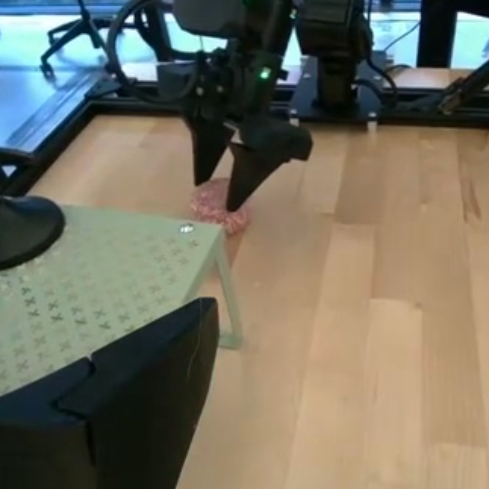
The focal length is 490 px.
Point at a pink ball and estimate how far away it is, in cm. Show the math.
Location: (209, 197)
Edges: (202, 185), (235, 232)
Span in the image = √((235 - 202)² + (232 - 185)²) = 57 px
True span ≈ 6.1 cm
Distance = focal length × true span / span in the image = 490 × 6.1 / 57 = 52.4 cm
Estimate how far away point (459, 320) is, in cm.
44.2
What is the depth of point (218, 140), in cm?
51.2
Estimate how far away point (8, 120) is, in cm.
245.3
